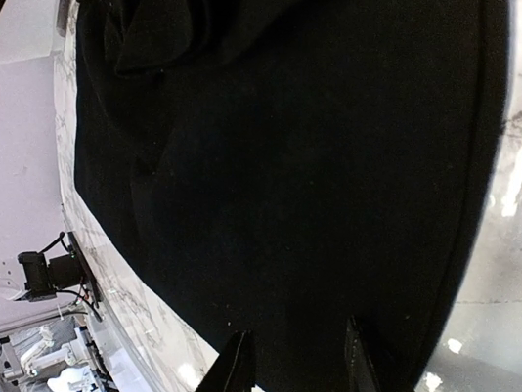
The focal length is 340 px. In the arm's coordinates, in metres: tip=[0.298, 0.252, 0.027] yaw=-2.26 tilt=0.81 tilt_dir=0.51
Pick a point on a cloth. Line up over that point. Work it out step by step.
Cloth: at (282, 139)
Spot straight below the gripper: (318, 332)
Gap right in the picture ≈ -0.011 m
Gap up in the picture ≈ 0.061 m
Picture right, in the arm's axes = (cos(yaw), sin(yaw)) = (cos(-2.26), sin(-2.26)) = (-0.636, -0.772)
Picture up, in the arm's axes = (-sin(yaw), cos(yaw)) = (0.772, -0.636)
Move = gap right × picture right + gap up × picture up = -0.011 × (-0.636, -0.772) + 0.061 × (0.772, -0.636) = (0.054, -0.030) m
Goal = tip + move = (0.298, 0.252) + (0.054, -0.030) = (0.352, 0.222) m
Distance to move = √(0.054² + (-0.030)²) = 0.062 m
Lined up before moving (within 0.02 m)? 0.062 ≥ 0.02, so no
